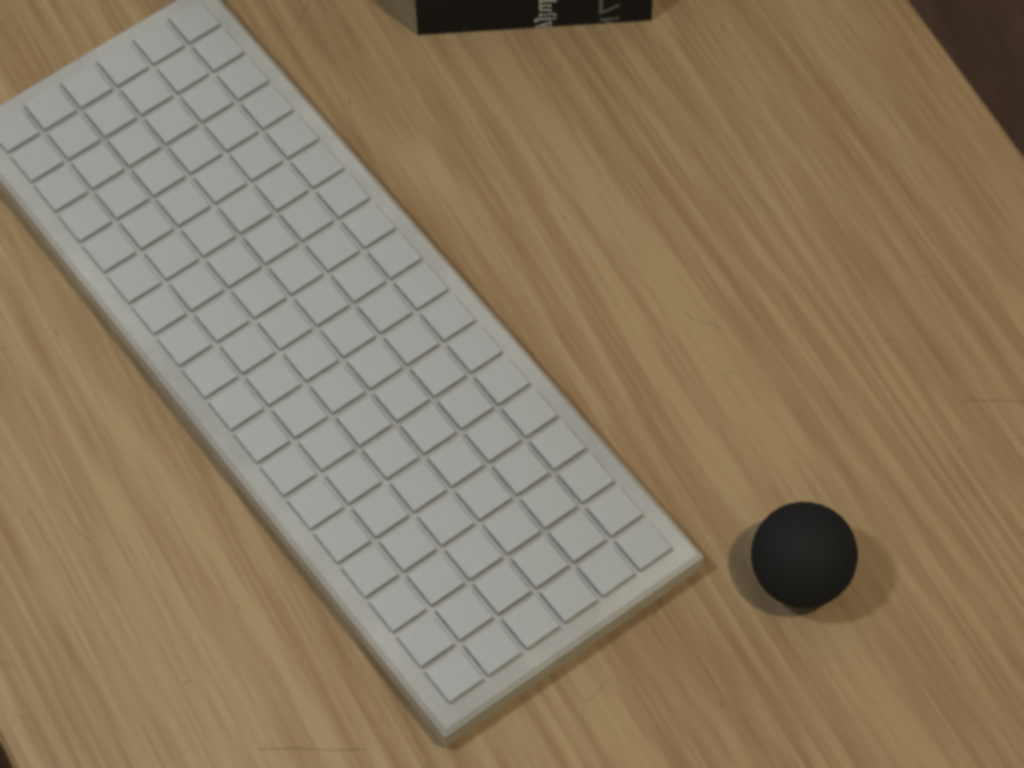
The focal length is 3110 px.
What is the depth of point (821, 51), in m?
1.390
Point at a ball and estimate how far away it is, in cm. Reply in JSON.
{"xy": [804, 554], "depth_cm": 122.6}
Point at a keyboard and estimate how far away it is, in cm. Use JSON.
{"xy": [335, 364], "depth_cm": 129.9}
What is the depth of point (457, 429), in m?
1.284
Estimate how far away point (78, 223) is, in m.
1.330
